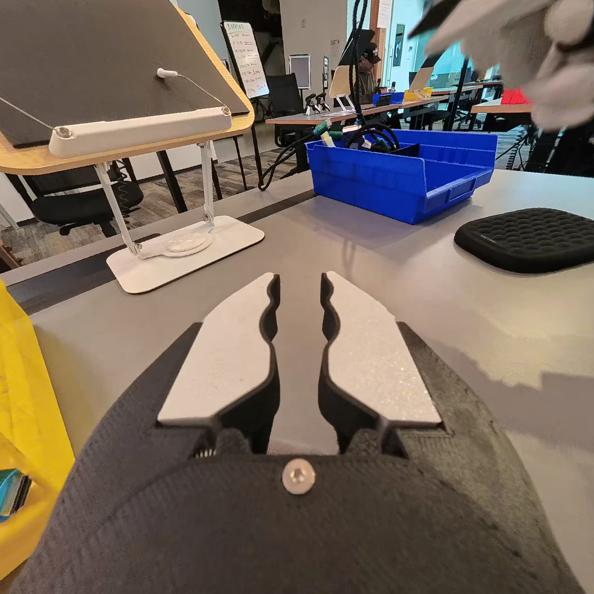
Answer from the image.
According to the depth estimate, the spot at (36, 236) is 2618 mm from the camera.
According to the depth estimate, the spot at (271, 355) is 79 mm from the camera.
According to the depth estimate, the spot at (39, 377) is 212 mm from the camera.
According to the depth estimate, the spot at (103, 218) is 1501 mm from the camera.
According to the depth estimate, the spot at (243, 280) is 349 mm from the camera.
